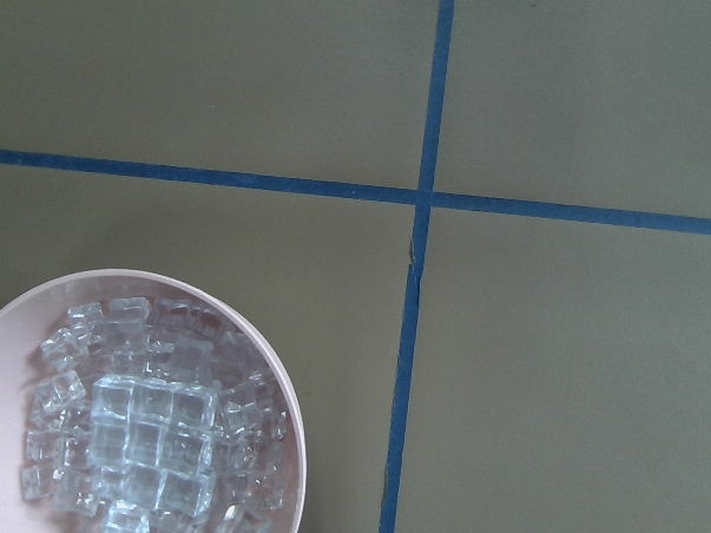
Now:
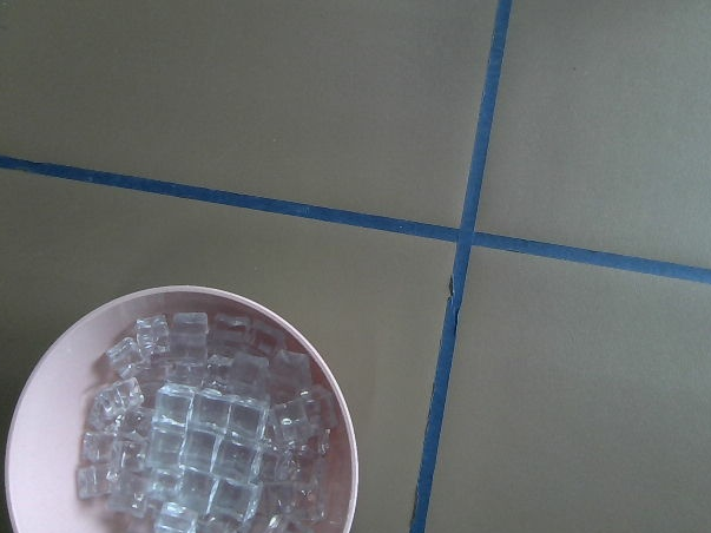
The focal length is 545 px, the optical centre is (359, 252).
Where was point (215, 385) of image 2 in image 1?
[159, 373]
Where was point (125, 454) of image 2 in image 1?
[69, 451]
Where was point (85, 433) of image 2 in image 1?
[27, 431]
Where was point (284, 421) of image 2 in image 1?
[231, 408]
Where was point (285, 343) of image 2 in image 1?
[229, 324]
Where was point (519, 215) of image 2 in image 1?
[480, 170]
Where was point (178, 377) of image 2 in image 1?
[120, 367]
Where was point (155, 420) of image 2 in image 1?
[95, 414]
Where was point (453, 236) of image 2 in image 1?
[411, 198]
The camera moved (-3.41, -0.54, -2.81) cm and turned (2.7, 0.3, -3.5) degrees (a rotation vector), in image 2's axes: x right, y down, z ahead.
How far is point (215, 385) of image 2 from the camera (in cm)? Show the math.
Match in image 1: (159, 373)
Lens distortion: small
With the camera's turn undone = (159, 373) rotated by (-2.7, -0.3, 3.5) degrees = (146, 388)
Shift in x = 146 − 215 = -69 px
Pixels from centre = 146 − 359 = -213 px
Depth = (focal length × move right − pixels from centre × move ahead) ÷ shift = (545 × (-3.41) − (-213) × (-2.81)) ÷ (-69) = (-1858.45 − 598.53) ÷ (-69) = -2456.98 ÷ (-69) = 35.6 cm
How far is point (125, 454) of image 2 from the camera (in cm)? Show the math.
Match in image 1: (69, 451)
Lens distortion: small
With the camera's turn undone = (69, 451) rotated by (-2.7, -0.3, 3.5) degrees = (47, 463)
Shift in x = 47 − 125 = -78 px
Pixels from centre = 47 − 359 = -312 px
Depth = (focal length × move right − pixels from centre × move ahead) ÷ shift = (545 × (-3.41) − (-312) × (-2.81)) ÷ (-78) = (-1858.45 − 876.72) ÷ (-78) = -2735.17 ÷ (-78) = 35.1 cm
